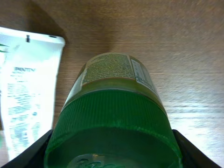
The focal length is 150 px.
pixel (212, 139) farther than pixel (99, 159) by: 16.6 cm
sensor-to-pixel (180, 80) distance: 20.2 cm
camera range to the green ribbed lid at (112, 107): 6.7 cm
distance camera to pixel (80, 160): 7.1 cm
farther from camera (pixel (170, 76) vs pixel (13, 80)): pixel (170, 76)
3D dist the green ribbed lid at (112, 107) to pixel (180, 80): 16.4 cm
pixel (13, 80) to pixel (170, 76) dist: 19.2 cm
